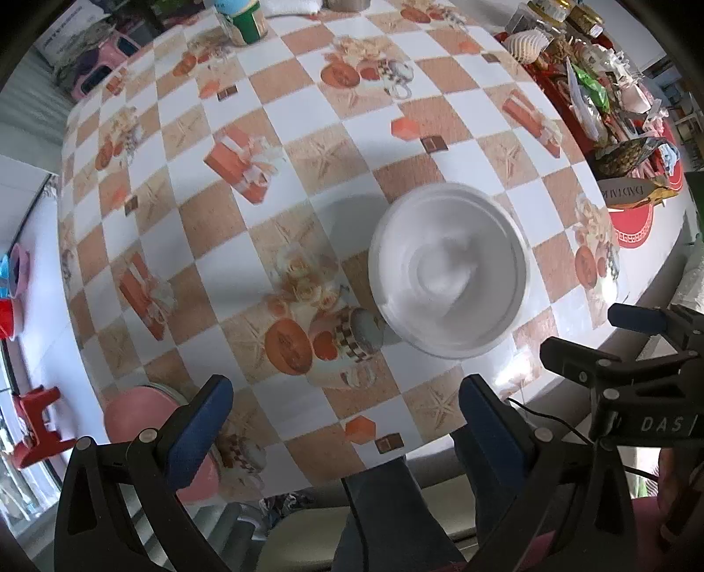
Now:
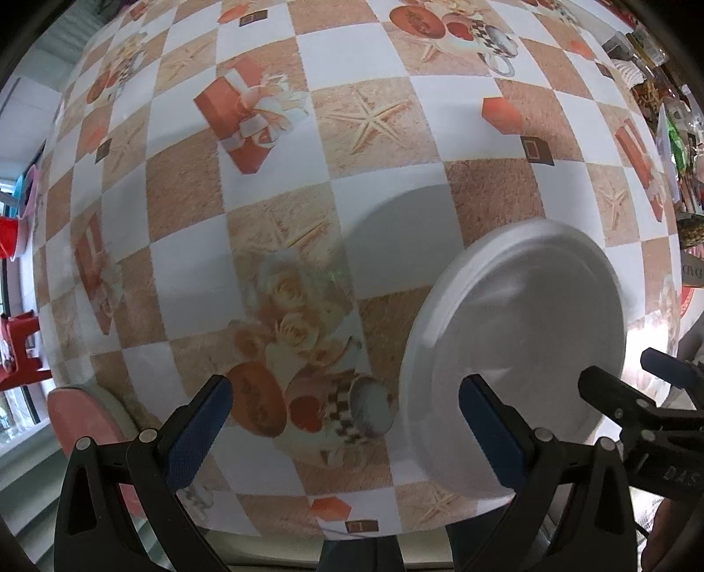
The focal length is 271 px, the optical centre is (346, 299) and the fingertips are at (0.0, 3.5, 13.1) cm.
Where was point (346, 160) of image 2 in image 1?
[315, 184]
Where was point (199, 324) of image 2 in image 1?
[241, 304]
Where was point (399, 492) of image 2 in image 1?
[407, 398]
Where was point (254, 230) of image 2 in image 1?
[268, 236]
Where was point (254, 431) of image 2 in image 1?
[291, 373]
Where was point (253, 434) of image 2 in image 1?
[291, 375]
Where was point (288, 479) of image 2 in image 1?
[322, 409]
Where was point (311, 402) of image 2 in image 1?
[326, 336]
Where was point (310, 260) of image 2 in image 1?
[307, 245]
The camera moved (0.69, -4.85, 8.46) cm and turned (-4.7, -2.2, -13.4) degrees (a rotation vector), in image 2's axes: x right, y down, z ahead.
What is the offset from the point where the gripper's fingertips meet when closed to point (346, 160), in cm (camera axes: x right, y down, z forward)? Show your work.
Match in image 1: (315, 184)
Lens distortion: too large to triangulate
Estimated depth ≈ 12.6 cm
Right of the camera ≈ 0.0 cm
Down from the camera ≈ -7.1 cm
From the fingertips = (right, down, depth) - fingertips = (0.0, -7.1, 12.6) - (0.0, 3.5, 13.1) = (0.0, -10.6, -0.5) cm
Would the fingertips close on that exact spot? no
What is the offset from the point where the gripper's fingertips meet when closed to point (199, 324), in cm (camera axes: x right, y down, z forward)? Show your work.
Match in image 1: (241, 304)
Lens distortion: large, but it mostly cancels out here
Corrected for the turn = (241, 304) rotated by (4.7, 2.2, 13.4) degrees = (256, 259)
Disparity in y = 259 - 324 = -65 px
Pixels from centre = 259 - 299 = -40 px
Depth = (focal length · move down - pixels from centre · move ahead) / disparity = (271 · (-4.85) - (-40) · 8.46) / (-65) = (-1314.35 - (-338.4)) / (-65) = -975.95 / (-65) = 15.0 cm
Right of the camera ≈ -9.1 cm
Down from the camera ≈ 1.5 cm
From the fingertips = (right, down, depth) - fingertips = (-9.1, 1.5, 15.0) - (0.0, 3.5, 13.1) = (-9.1, -2.0, 1.9) cm
Would the fingertips close on that exact spot? no
